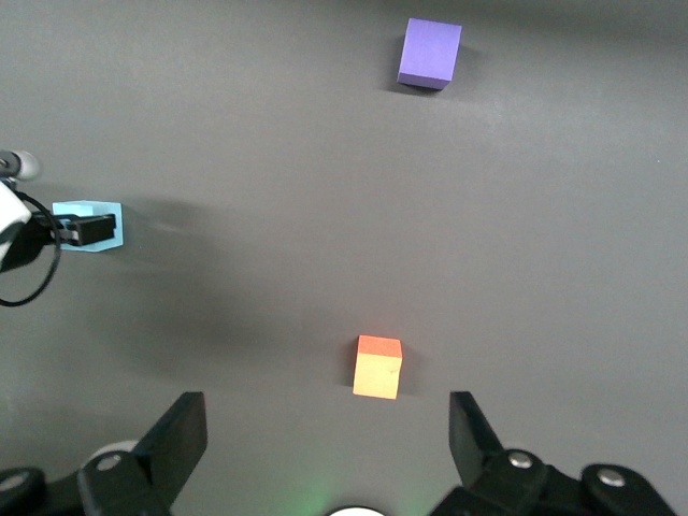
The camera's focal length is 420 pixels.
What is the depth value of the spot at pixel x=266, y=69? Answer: 21.4 inches
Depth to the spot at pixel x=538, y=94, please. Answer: 20.8 inches
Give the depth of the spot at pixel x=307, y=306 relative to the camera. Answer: 24.0 inches
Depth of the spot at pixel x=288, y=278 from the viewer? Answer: 23.7 inches
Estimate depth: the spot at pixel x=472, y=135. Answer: 21.4 inches
